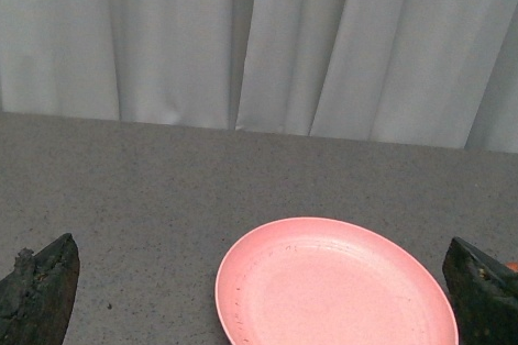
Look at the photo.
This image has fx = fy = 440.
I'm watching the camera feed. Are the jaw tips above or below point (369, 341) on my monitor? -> above
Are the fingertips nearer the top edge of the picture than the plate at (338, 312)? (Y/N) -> Y
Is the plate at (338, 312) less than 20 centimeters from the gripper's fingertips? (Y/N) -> N
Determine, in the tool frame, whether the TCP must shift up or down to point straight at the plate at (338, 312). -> down
